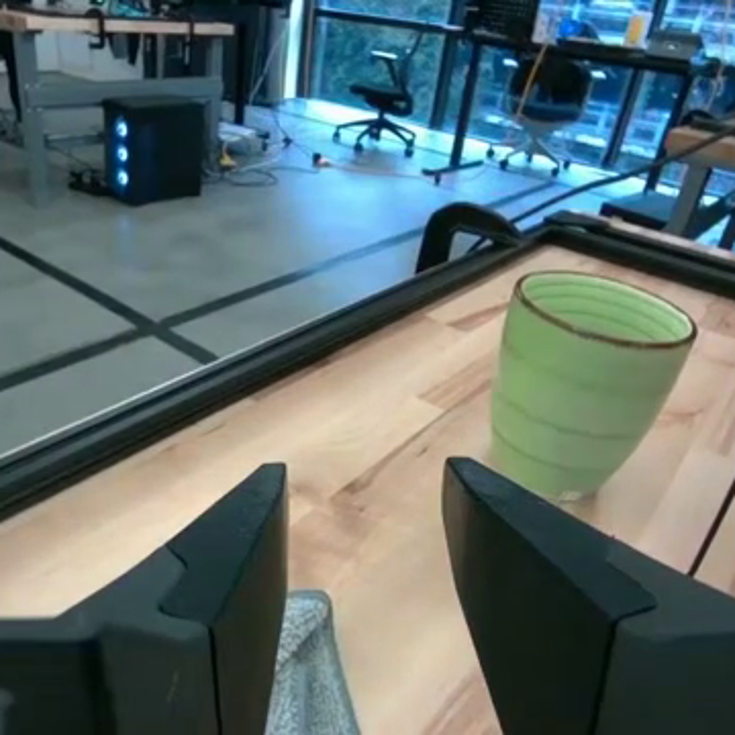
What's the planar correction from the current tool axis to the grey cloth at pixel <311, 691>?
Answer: left: 7 mm, then down: 132 mm
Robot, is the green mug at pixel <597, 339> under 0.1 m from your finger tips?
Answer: nope
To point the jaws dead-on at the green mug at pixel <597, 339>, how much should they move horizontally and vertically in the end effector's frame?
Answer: right: 122 mm, then down: 32 mm
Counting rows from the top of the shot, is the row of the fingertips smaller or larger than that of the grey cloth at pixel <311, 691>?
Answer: smaller
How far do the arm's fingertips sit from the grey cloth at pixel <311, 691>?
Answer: 158 mm
